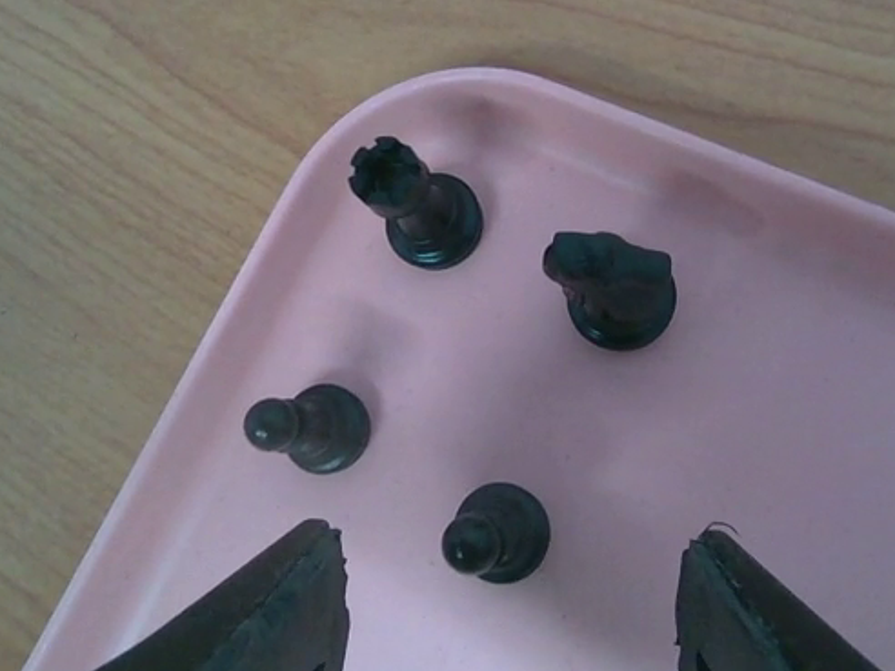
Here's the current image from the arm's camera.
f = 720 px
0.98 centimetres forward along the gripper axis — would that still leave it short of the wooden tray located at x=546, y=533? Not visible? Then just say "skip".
skip
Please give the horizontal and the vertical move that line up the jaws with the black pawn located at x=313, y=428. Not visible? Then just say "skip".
3.3 centimetres left and 0.5 centimetres up
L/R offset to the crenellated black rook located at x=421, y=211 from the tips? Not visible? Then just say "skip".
1.6 centimetres left
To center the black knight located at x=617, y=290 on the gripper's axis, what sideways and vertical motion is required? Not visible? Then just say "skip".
1.3 centimetres right and 3.2 centimetres up
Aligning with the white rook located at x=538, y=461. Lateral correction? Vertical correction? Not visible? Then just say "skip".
skip
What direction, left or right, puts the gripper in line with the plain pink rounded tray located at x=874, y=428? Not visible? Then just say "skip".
right
